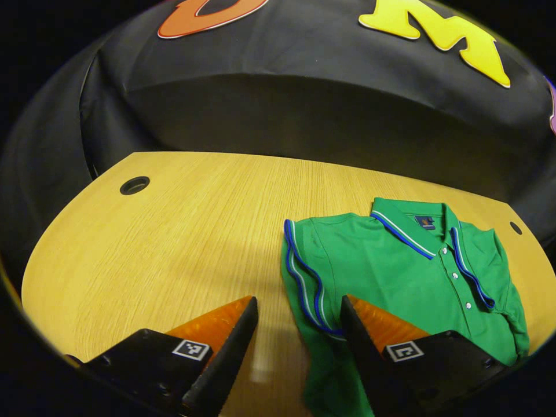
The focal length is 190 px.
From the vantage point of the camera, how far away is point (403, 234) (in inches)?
6.99

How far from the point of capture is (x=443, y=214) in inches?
8.27

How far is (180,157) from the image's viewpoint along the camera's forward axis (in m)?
0.32

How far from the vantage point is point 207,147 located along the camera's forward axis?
0.32 metres

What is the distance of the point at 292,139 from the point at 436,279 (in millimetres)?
305

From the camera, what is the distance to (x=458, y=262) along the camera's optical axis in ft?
0.45

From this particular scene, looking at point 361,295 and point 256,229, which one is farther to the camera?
point 256,229

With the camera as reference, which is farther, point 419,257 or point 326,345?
point 419,257

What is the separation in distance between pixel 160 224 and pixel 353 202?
0.25 m

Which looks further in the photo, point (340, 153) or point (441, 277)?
point (340, 153)

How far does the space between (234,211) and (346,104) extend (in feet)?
0.78

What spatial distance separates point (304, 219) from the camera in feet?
0.66

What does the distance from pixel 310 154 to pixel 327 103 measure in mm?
106

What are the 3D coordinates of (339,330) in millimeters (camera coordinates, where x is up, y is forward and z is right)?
(-108, 109, 43)

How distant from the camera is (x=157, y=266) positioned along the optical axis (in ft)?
0.50

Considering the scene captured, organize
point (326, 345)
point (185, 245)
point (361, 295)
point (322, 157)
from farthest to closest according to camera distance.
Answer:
point (322, 157), point (185, 245), point (361, 295), point (326, 345)

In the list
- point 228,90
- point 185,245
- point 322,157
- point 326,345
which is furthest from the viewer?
point 322,157

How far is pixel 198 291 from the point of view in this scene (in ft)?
0.45

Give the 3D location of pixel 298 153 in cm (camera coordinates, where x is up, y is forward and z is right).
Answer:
(10.9, 30.6, 3.3)

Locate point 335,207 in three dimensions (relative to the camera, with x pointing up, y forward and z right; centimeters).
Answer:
(0.2, 22.8, 7.3)

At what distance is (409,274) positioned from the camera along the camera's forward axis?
139 millimetres

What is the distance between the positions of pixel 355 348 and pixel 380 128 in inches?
12.66

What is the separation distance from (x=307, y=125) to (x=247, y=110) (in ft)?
0.34
